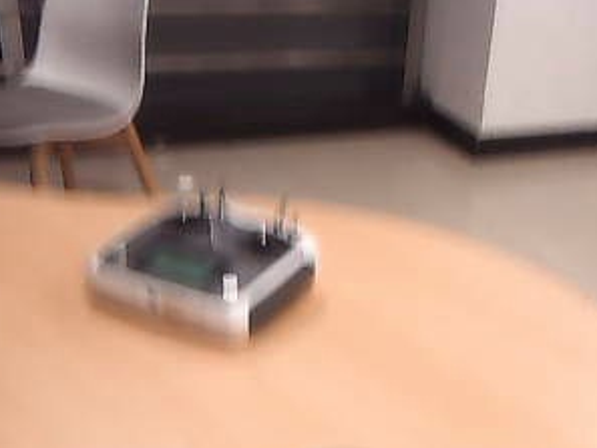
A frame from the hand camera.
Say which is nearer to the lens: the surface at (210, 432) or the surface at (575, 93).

the surface at (210, 432)

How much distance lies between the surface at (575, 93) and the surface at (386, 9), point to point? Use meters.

about 0.9m

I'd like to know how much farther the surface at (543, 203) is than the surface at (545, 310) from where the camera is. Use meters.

about 2.5m

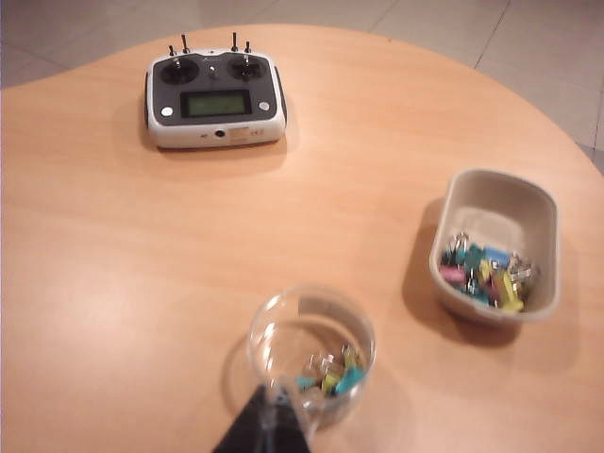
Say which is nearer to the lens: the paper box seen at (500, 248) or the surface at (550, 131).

the paper box seen at (500, 248)

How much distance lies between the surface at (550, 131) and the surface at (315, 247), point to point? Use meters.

about 0.4m

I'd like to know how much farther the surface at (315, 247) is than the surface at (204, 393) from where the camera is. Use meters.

about 0.1m

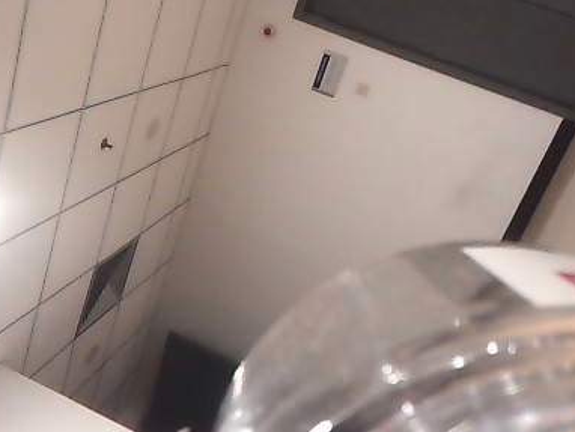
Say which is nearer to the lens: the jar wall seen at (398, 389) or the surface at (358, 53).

the jar wall seen at (398, 389)

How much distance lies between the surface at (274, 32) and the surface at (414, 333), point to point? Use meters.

about 3.2m

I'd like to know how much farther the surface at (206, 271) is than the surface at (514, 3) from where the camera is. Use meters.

about 0.7m

